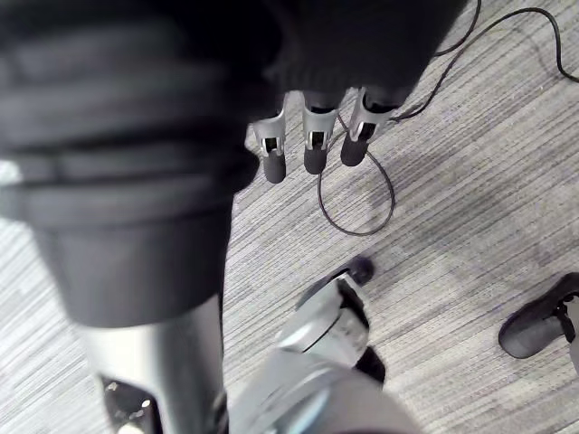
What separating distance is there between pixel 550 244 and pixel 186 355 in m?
0.68

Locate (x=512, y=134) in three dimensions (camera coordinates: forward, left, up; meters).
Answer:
(0.514, -0.436, 0.177)

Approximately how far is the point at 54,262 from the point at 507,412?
0.79 meters

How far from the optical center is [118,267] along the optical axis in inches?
2.05

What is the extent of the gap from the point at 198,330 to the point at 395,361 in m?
0.66

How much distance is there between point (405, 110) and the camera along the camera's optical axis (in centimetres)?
57.0

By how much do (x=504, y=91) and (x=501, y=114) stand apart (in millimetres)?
43

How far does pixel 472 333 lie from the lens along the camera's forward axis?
0.55 m

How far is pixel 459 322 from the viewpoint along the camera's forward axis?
56.0 centimetres

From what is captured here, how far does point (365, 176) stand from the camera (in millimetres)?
582

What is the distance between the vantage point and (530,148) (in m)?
0.51

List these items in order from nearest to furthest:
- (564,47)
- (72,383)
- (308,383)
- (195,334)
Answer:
(195,334), (308,383), (564,47), (72,383)

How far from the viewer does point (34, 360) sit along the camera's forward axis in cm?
99.6

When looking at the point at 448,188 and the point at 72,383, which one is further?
the point at 72,383

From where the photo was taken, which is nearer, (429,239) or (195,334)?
(195,334)

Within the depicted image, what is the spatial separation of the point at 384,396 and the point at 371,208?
449 mm

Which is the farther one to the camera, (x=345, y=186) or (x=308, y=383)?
(x=345, y=186)

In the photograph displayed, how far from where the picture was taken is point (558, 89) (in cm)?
49.0

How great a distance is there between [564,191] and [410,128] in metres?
0.30

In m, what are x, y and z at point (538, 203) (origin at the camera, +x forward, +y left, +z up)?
(0.506, -0.479, 0.045)

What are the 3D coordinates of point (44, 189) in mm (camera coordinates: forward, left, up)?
(46, 40, 6)

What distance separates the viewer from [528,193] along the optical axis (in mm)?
510

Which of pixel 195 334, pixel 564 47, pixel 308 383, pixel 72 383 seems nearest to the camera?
pixel 195 334
